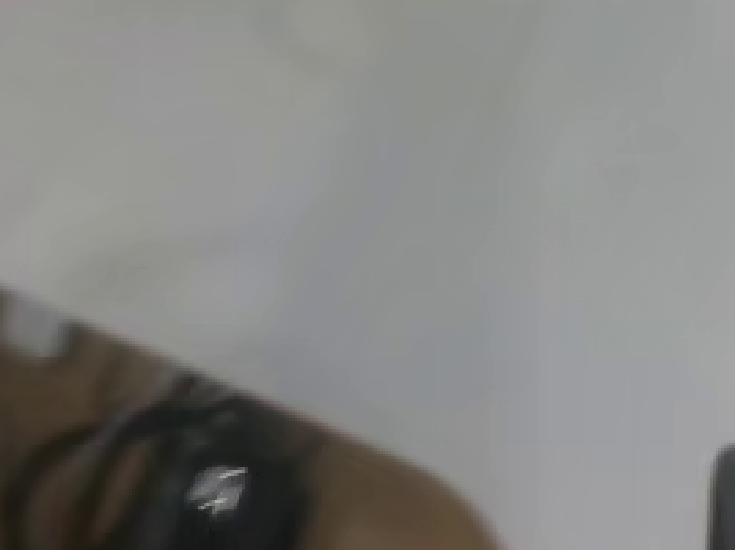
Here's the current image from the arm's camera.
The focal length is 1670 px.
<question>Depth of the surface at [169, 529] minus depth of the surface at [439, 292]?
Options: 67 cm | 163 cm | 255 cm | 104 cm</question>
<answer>104 cm</answer>
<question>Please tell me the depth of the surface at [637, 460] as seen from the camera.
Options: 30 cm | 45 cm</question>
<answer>45 cm</answer>
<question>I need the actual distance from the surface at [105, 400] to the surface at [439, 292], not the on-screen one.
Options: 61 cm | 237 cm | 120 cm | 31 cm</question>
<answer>120 cm</answer>
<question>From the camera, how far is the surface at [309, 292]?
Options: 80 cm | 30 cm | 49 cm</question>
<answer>49 cm</answer>
